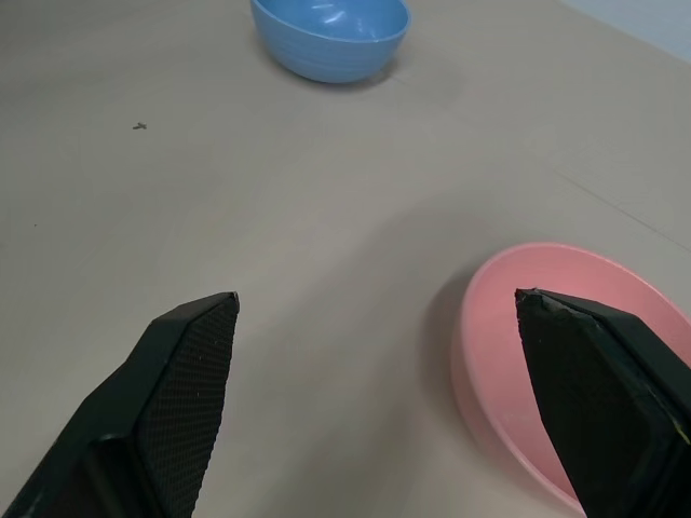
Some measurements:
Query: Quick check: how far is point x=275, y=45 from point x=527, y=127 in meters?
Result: 0.236 meters
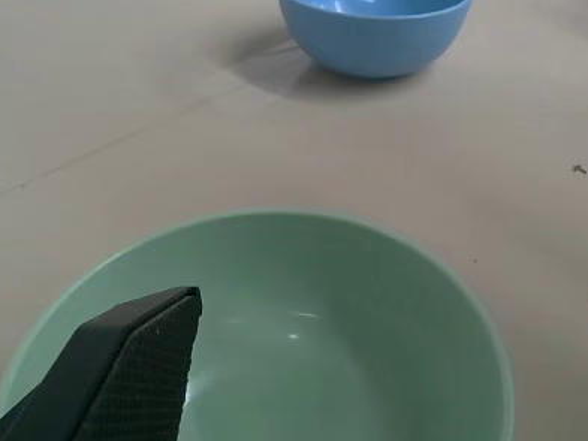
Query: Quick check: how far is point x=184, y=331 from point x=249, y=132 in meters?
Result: 0.270 meters
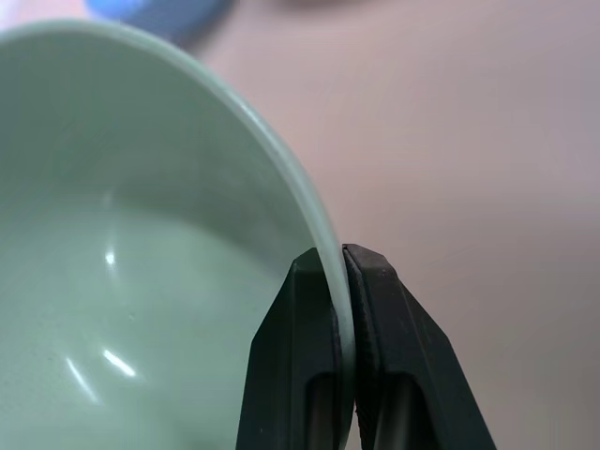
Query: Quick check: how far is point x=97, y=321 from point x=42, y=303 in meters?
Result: 0.021 meters
